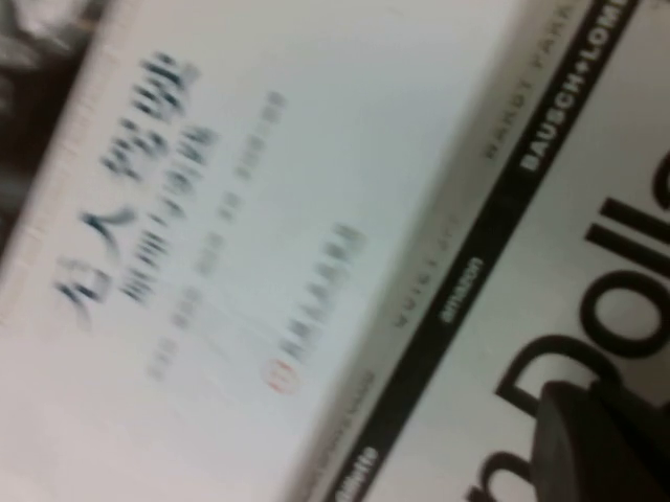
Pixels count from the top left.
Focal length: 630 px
(1) If I drew a straight line from pixel (x=550, y=141) to pixel (x=471, y=62), how long would it be in centimetres? Digits only.
Solution: 2.5
(2) Checking: how far is pixel (x=615, y=397) from the white cover at (x=250, y=208) in centimetres? Digits only.
Solution: 9.4
(3) Measured from the camera, is the white cover at (x=250, y=208) farther than pixel (x=586, y=384)?
Solution: Yes.
